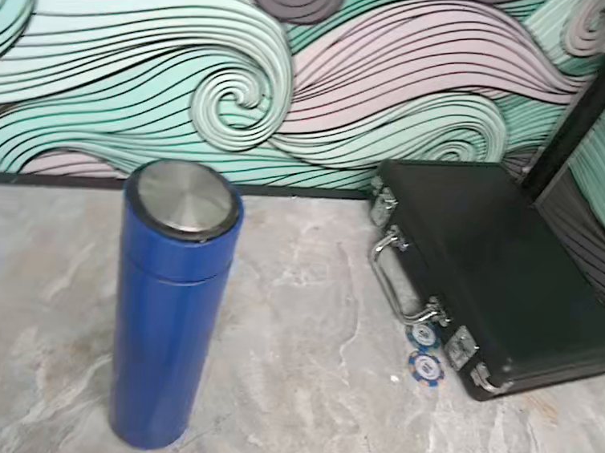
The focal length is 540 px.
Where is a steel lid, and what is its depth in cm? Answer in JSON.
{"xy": [184, 194], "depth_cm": 28.9}
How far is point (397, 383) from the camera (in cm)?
54.7
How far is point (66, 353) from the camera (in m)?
0.46
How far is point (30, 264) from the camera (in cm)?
50.0
